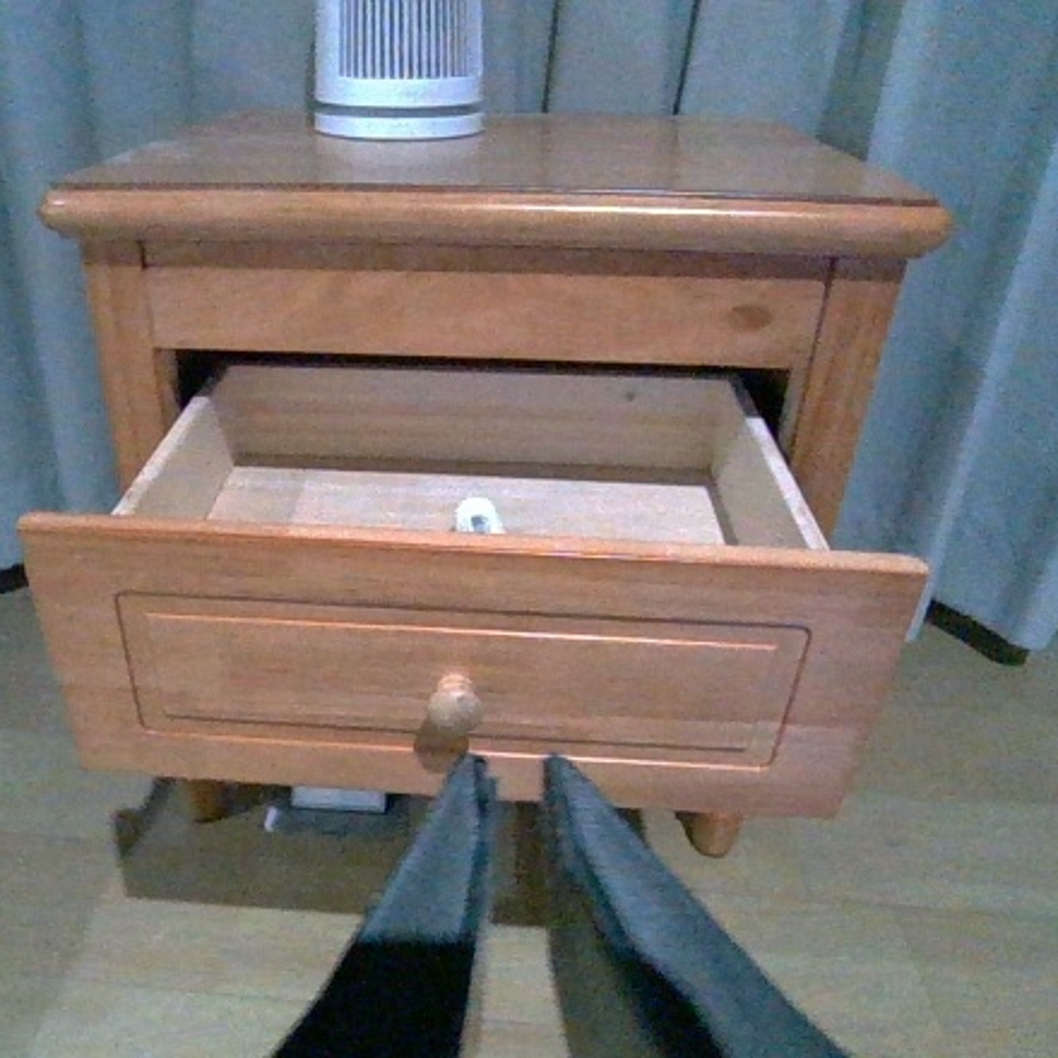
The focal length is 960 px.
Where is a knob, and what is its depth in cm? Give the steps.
Location: (455, 708)
Opposite edges: (454, 674), (454, 736)
Size in pixels = 736 - 674 = 62 px
Physical size ≈ 2.7 cm
Depth = focal length × physical size / size in pixels = 960 × 2.7 / 62 = 41.8 cm
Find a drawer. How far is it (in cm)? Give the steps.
Location: (280, 614)
Opposite edges: (28, 552), (913, 605)
Size in pixels = √((913 - 28)² + (605 - 552)²) = 887 px
Physical size ≈ 36.9 cm
Depth = focal length × physical size / size in pixels = 960 × 36.9 / 887 = 39.9 cm
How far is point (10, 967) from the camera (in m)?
0.678
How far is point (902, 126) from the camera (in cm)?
74.5
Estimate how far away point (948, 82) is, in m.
0.747
